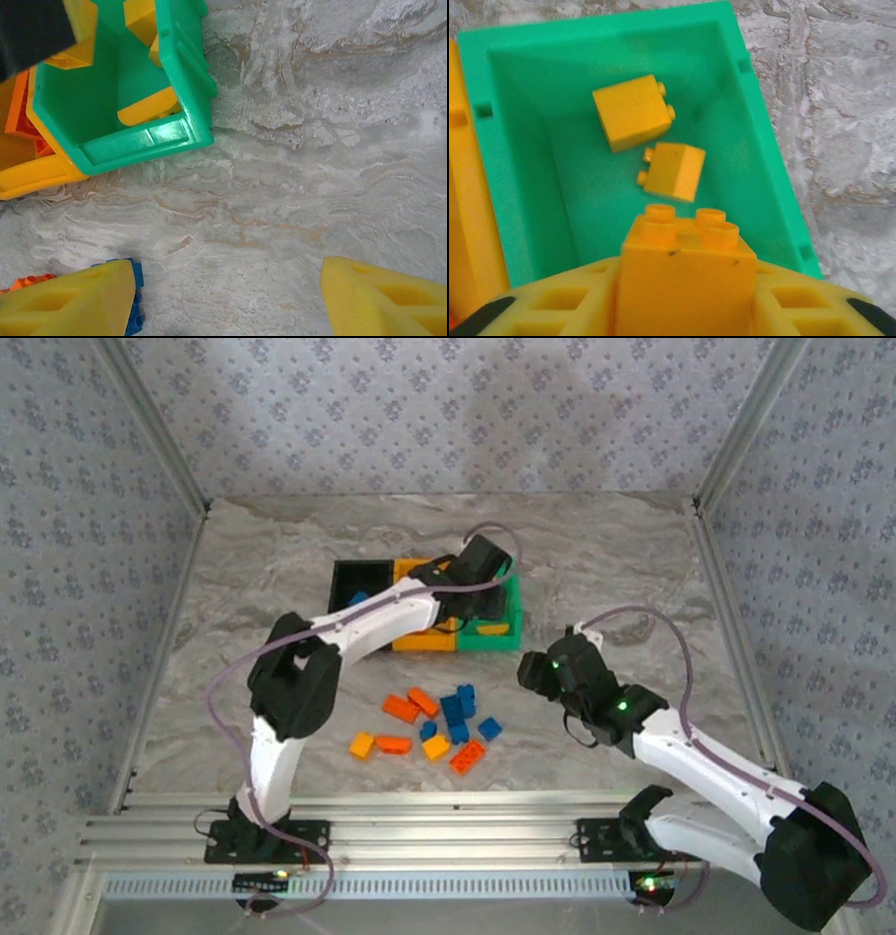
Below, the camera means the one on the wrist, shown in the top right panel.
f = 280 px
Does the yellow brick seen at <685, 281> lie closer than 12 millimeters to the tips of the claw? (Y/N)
N

